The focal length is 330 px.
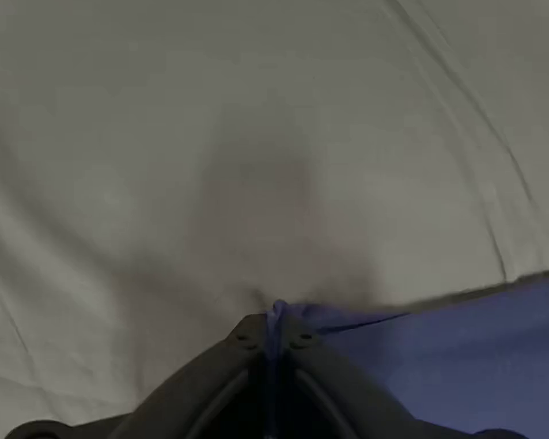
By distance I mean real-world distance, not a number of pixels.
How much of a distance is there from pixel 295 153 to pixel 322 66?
64mm

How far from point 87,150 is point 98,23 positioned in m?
0.131

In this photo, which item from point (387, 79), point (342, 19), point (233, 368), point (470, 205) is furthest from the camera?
point (342, 19)

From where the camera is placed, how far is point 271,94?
16.3cm

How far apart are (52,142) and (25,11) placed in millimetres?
225

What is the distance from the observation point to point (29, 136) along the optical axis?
15.5cm

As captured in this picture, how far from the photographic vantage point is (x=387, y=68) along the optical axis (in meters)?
0.172

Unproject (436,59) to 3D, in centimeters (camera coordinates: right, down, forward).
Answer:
(10.6, -10.2, 17.8)

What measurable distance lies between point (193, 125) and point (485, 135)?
159 millimetres

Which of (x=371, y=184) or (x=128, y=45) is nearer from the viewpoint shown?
(x=371, y=184)

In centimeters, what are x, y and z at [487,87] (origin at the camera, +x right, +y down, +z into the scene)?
(13.8, -8.2, 17.0)

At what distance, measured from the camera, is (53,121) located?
15.8cm

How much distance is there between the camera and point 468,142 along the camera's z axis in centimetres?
15.1

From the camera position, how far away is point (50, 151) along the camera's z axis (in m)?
0.150

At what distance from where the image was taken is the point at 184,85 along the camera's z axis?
16.6cm

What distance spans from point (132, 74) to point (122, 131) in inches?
1.76

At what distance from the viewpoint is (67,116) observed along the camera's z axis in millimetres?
160

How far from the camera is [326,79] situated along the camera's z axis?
167 mm

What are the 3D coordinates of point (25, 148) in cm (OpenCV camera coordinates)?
(-14.6, -3.7, 15.1)

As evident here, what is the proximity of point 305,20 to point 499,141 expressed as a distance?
0.147 m

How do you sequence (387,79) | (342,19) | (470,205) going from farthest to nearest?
(342,19) → (387,79) → (470,205)

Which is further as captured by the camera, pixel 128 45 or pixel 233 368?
pixel 128 45

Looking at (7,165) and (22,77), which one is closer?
(7,165)
